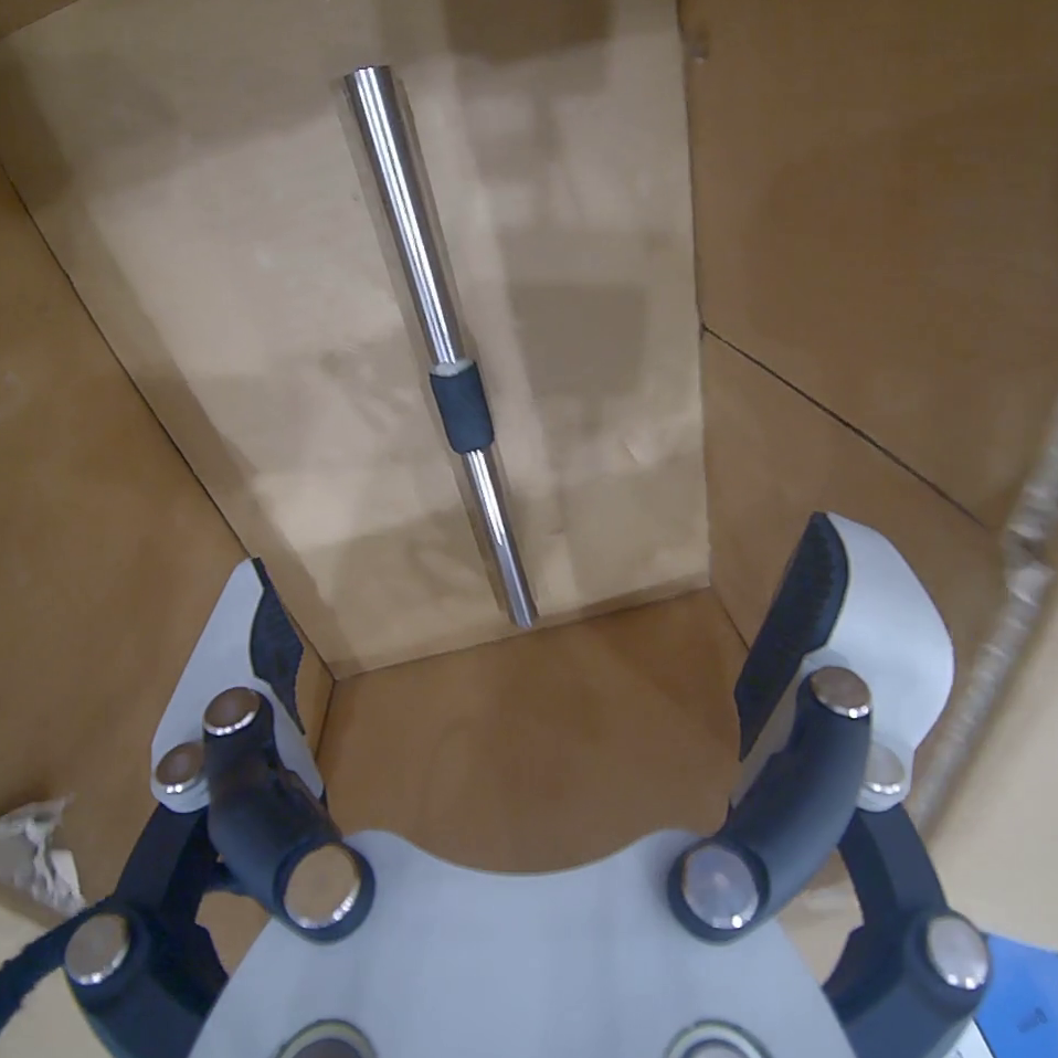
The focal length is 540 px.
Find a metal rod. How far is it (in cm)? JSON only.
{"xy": [406, 213], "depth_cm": 17.0}
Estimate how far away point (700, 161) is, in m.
0.165
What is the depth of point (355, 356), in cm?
20.6
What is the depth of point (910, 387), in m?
0.101
